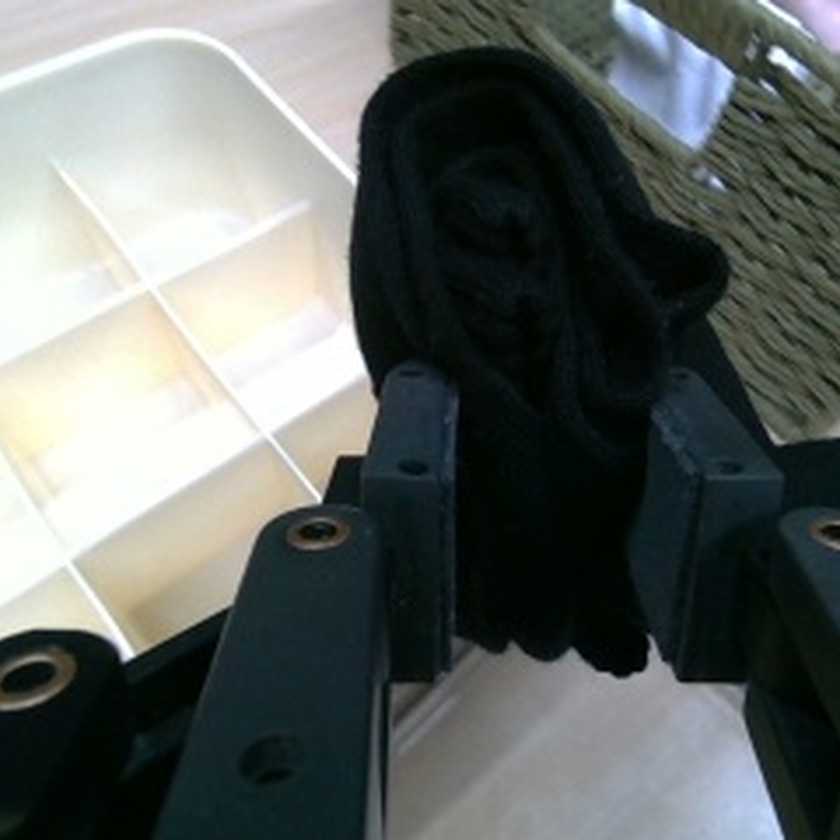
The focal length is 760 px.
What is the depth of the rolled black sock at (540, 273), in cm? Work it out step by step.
Actual size: about 7.9 cm
Edges: (540, 61), (540, 659)
Size in the image = 659 - 61 = 598 px
Depth = focal length * actual size / size in the image = 760 * 7.9 / 598 = 10.0 cm
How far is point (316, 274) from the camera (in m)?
0.273
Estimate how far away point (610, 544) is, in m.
0.099
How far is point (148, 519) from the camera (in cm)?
19.5
